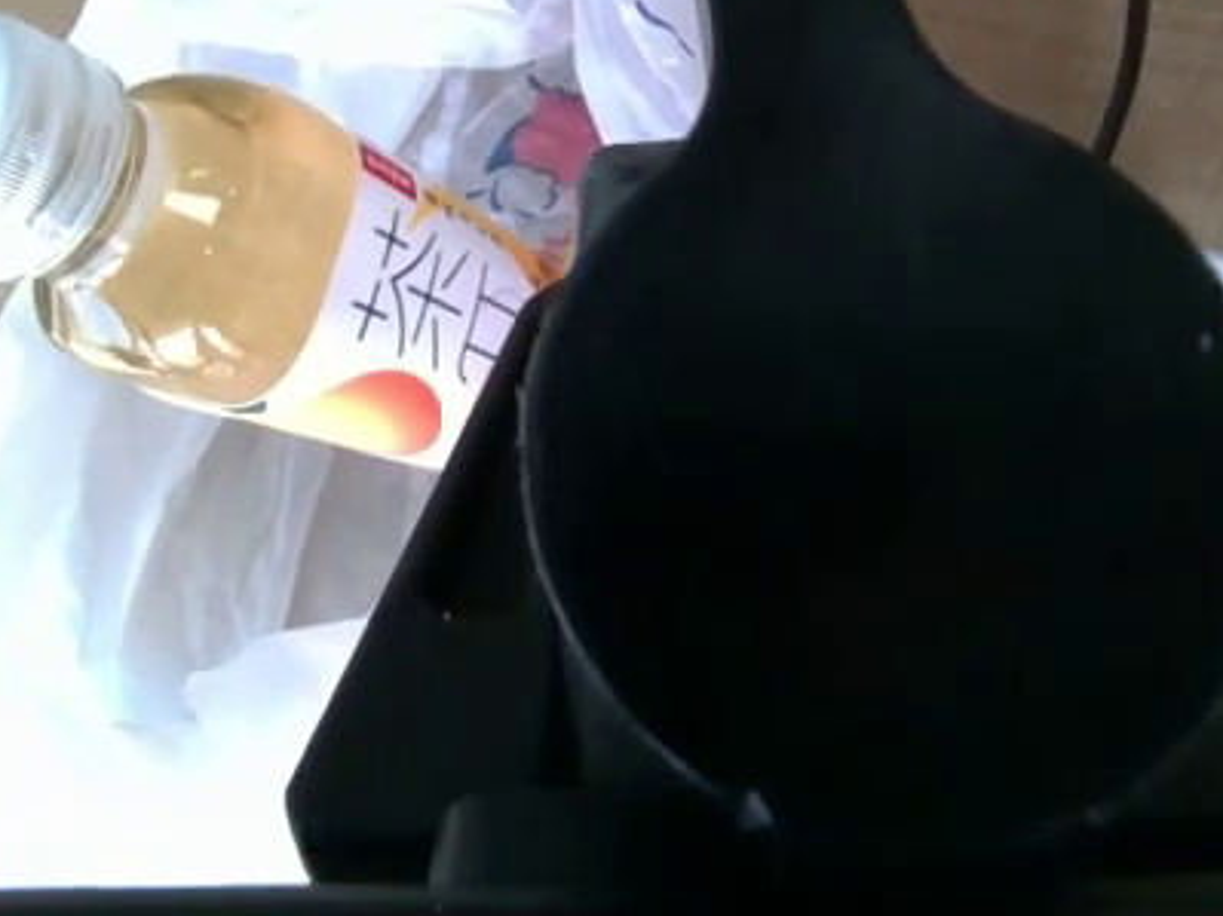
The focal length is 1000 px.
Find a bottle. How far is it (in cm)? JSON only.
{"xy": [234, 243], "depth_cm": 18.0}
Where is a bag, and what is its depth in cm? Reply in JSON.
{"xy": [142, 614], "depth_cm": 33.2}
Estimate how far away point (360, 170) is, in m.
0.194
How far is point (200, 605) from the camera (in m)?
0.331
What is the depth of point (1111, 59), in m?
0.262
